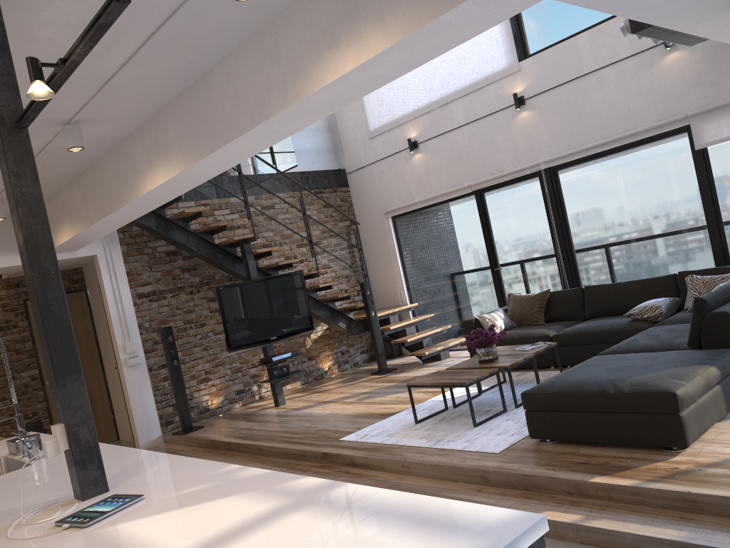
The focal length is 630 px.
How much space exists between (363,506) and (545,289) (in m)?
6.33

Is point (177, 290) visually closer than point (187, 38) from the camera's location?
No

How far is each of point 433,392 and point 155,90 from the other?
3.92m

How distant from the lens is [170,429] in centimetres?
736

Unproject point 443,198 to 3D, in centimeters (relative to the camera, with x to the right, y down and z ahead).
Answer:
(104, -113, 838)

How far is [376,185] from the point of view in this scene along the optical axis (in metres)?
9.26

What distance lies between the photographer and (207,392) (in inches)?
304

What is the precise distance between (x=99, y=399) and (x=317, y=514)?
775 centimetres

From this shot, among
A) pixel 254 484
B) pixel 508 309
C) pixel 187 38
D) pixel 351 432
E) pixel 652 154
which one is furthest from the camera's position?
pixel 508 309

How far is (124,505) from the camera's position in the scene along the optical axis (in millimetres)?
2127

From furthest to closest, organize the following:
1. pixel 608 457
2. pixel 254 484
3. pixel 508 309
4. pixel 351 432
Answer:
1. pixel 508 309
2. pixel 351 432
3. pixel 608 457
4. pixel 254 484

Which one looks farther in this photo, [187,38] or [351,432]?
[351,432]

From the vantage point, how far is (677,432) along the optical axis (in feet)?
11.1

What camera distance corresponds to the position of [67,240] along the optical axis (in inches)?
236

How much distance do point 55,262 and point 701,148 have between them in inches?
228

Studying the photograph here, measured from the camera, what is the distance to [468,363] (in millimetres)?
5497

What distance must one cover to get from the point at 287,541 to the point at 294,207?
643 cm

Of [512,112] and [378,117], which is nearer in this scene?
[512,112]

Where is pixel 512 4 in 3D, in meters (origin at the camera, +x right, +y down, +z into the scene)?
(0.58, -1.10, 2.50)

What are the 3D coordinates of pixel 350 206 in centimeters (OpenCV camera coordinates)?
(-22, -118, 966)

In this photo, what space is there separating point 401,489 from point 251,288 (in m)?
3.71

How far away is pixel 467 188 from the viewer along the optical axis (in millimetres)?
8070

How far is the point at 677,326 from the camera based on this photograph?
499 cm
